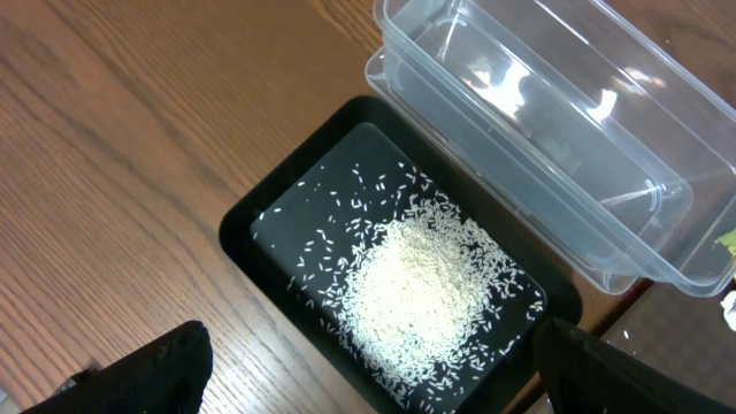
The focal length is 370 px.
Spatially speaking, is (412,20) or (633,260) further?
(412,20)

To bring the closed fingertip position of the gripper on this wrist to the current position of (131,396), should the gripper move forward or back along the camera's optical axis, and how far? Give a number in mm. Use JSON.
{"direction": "back", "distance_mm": 29}

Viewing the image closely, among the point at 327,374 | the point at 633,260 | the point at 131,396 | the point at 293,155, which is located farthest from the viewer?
the point at 293,155

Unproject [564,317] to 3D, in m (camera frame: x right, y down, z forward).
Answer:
(0.175, 0.100, 0.336)

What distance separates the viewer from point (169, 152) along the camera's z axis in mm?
351

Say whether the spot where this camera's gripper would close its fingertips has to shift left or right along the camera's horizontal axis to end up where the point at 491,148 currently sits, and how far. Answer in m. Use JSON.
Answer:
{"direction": "right", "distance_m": 0.098}

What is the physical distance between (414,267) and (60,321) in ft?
1.03

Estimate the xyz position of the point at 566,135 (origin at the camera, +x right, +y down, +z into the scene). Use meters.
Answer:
(0.192, -0.072, 0.365)

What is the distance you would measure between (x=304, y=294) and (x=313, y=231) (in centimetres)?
5.7

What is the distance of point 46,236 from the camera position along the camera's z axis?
13.19 inches

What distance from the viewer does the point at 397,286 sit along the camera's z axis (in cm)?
33.8

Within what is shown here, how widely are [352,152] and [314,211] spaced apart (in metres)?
0.07

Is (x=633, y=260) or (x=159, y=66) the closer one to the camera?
(x=633, y=260)

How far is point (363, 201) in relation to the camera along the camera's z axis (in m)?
0.35

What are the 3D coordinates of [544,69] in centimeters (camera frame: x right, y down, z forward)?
(17.1, -13.6, 36.6)

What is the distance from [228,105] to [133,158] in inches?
3.96

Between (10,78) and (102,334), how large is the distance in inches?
10.41

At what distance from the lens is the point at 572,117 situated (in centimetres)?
36.8

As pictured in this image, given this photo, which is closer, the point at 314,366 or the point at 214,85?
the point at 314,366

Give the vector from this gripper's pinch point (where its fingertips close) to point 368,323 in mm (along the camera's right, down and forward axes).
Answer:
(-1, 69, 237)

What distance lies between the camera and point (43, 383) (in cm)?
31.5

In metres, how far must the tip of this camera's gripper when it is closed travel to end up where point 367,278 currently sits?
0.24

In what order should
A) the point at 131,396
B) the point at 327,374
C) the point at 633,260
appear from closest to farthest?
1. the point at 131,396
2. the point at 633,260
3. the point at 327,374

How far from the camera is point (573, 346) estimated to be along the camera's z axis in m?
0.08

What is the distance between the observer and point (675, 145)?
32.5 centimetres

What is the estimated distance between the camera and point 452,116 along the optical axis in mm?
305

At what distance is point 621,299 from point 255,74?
411 mm
